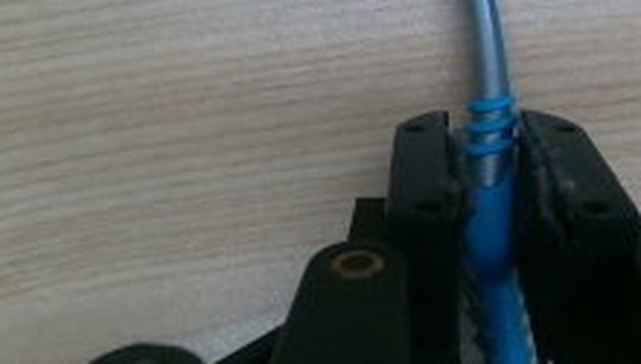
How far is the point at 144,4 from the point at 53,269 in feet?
0.164

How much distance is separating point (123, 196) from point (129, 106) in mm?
16

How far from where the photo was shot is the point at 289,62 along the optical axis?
0.113 metres

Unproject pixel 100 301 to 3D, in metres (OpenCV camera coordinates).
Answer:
(-0.038, 0.021, 0.122)

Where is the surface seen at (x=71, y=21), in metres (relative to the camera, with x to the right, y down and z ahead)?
(-0.044, -0.029, 0.120)

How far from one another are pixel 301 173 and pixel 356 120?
0.013 meters

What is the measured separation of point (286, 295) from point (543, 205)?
0.055m

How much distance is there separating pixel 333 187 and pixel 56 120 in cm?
5.1

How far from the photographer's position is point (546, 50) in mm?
106

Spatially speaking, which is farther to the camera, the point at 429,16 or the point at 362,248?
the point at 429,16

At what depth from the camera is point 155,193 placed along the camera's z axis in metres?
0.119

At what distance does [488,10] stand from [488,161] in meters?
0.023

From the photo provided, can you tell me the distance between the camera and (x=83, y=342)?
4.83 inches

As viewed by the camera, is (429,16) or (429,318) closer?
(429,318)

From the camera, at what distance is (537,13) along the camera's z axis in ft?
0.346

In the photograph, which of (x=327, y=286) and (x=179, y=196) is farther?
(x=179, y=196)

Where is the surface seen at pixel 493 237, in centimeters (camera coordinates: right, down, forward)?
(2.4, 0.8, 8.4)

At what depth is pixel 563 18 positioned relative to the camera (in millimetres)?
105

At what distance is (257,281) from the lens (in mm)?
117

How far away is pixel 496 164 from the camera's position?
0.272 ft

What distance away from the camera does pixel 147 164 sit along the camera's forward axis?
0.390ft
